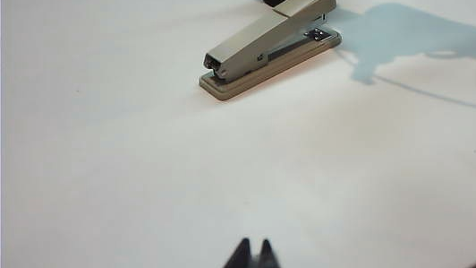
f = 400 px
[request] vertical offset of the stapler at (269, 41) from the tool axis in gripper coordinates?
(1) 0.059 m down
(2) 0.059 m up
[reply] (1) 0.059 m down
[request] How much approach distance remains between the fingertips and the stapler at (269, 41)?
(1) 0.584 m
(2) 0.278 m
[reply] (2) 0.278 m
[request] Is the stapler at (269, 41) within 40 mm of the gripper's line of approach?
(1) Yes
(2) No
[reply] (2) No
